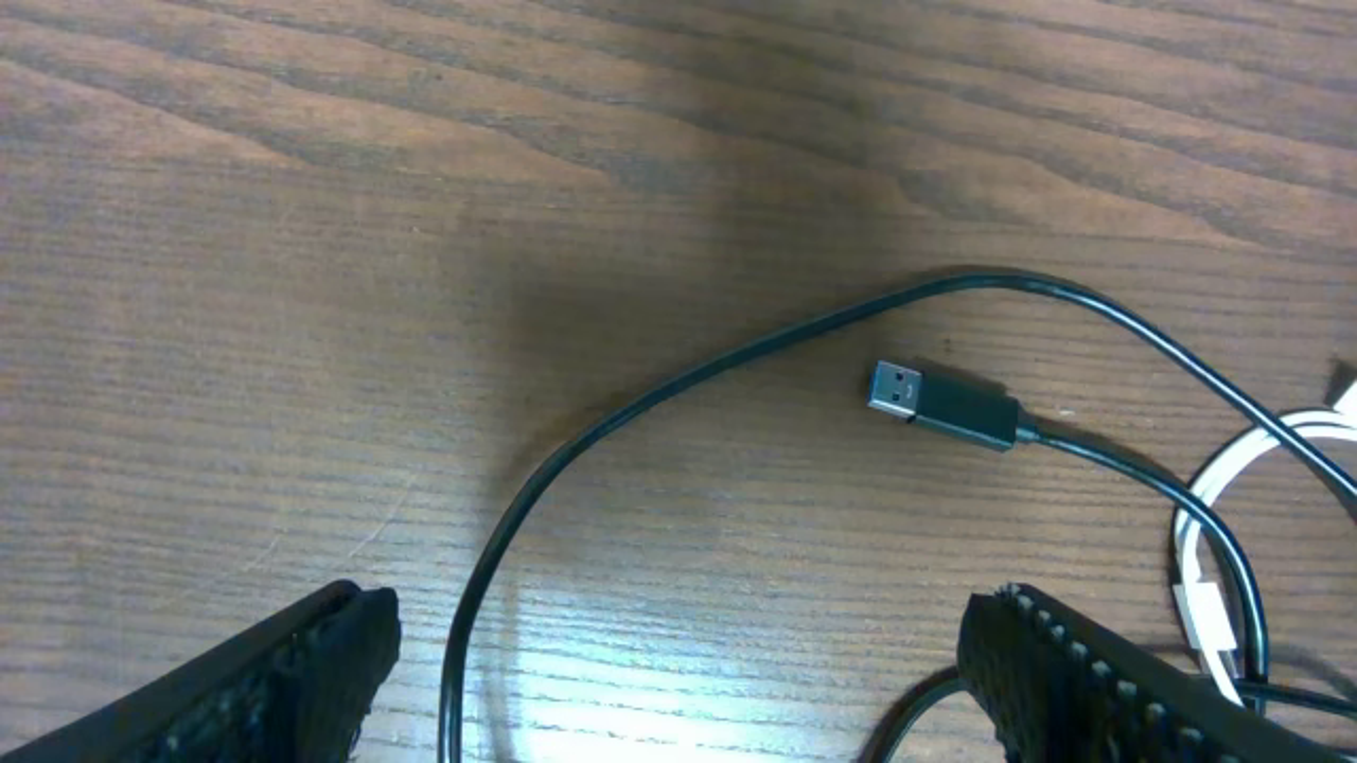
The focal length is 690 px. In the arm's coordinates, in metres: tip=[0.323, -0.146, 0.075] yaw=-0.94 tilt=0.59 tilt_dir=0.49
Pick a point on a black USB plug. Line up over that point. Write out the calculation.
Black USB plug: at (936, 401)
Where the gripper would land: (649, 554)
Offset right in the picture ~ 0.075 m
Offset up in the picture ~ 0.040 m
Picture right, in the arm's axes = (cos(yaw), sin(yaw)) = (cos(-0.94), sin(-0.94)) = (0.590, -0.808)
Picture up, in the arm's axes = (-sin(yaw), cos(yaw)) = (0.808, 0.590)
Move = offset right * picture right + offset up * picture up = 0.075 * (0.590, -0.808) + 0.040 * (0.808, 0.590) = (0.077, -0.037) m
Goal = tip + move = (0.323, -0.146) + (0.077, -0.037) = (0.400, -0.183) m
Distance to move = sqrt(0.077**2 + (-0.037)**2) = 0.085 m
Lined up before moving (within 0.02 m)? 0.085 >= 0.02, so no
